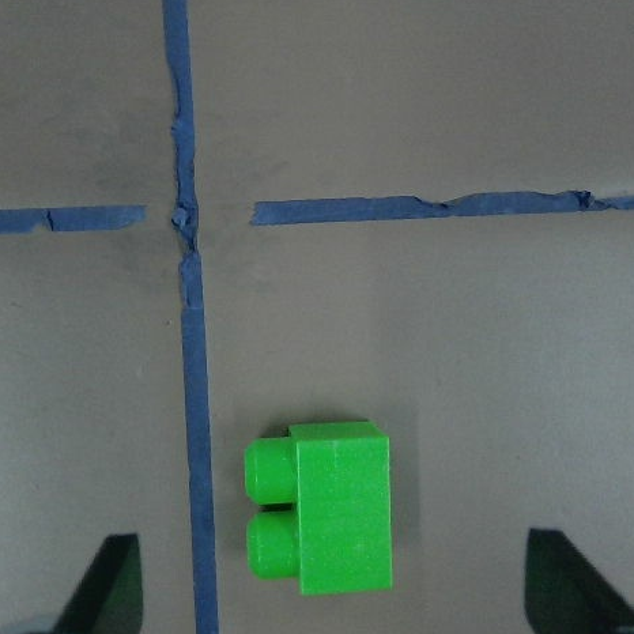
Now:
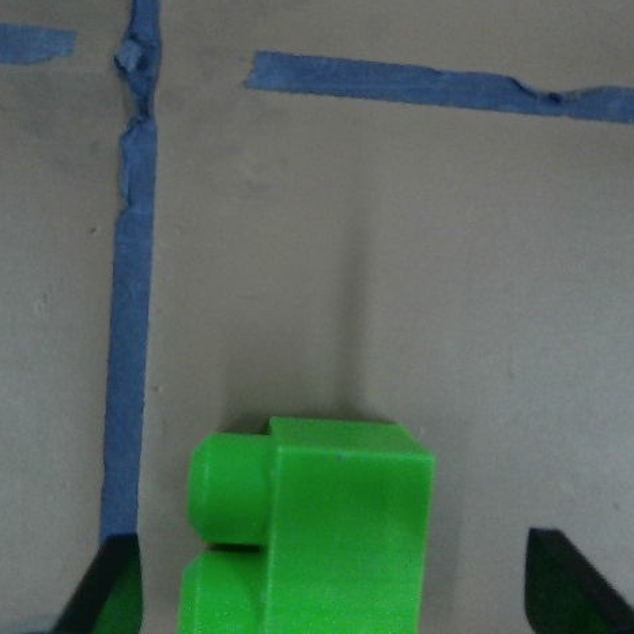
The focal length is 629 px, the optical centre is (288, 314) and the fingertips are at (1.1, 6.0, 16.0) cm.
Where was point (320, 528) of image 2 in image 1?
[326, 488]
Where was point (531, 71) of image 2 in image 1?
[427, 191]
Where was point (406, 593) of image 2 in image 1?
[381, 520]
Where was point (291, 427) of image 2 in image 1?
[302, 430]
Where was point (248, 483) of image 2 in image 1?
[280, 467]
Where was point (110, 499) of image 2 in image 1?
[195, 489]
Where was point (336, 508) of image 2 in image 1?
[334, 474]
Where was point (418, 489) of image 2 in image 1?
[382, 457]
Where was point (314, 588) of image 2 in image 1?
[326, 524]
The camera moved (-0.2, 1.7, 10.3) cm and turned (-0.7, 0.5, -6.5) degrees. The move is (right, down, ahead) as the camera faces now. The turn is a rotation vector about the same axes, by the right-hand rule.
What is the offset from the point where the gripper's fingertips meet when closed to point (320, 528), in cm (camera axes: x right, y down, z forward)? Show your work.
In image 1: (326, 488)
Lens distortion: small
Corrected for the turn = (326, 488) rotated by (0.7, -0.5, 6.5) degrees = (301, 483)
Shift in y = 483 − 528 = -45 px
Pixels from centre = 483 − 314 = 169 px
Depth = (focal length × move down − pixels from centre × move ahead) / shift = (629 × 1.7 − 169 × 10.3) / (-45) = (1069.3 − 1740.7) / (-45) = -671.4 / (-45) = 14.9 cm
Right of the camera = (x − centre x) × depth / focal length = (320 − 288) × 14.9 / 629 = 0.8 cm
Down from the camera = (y − centre y) × depth / focal length = (528 − 314) × 14.9 / 629 = 5.1 cm
From the fingertips = (right, down, depth) − fingertips = (0.8, 5.1, 14.9) − (1.1, 6.0, 16.0) = (-0.3, -0.9, -1.1) cm
Is that point where the fingertips would close? maybe
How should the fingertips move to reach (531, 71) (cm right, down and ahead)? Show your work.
In image 1: (427, 191)
Lens distortion: small
Corrected for the turn = (427, 191) rotated by (0.7, -0.5, 6.5) degrees = (435, 200)
Shift in y = 200 − 71 = 129 px
Pixels from centre = 200 − 314 = -114 px
Depth = (focal length × move down − pixels from centre × move ahead) / shift = (629 × 1.7 − (-114) × 10.3) / 129 = (1069.3 − (-1174.2)) / 129 = 2243.5 / 129 = 17.4 cm
Right of the camera = (x − centre x) × depth / focal length = (531 − 288) × 17.4 / 629 = 6.7 cm
Down from the camera = (y − centre y) × depth / focal length = (71 − 314) × 17.4 / 629 = -6.7 cm
From the fingertips = (right, down, depth) − fingertips = (6.7, -6.7, 17.4) − (1.1, 6.0, 16.0) = (5.6, -12.7, 1.4) cm
Is that point where the fingertips would close? no
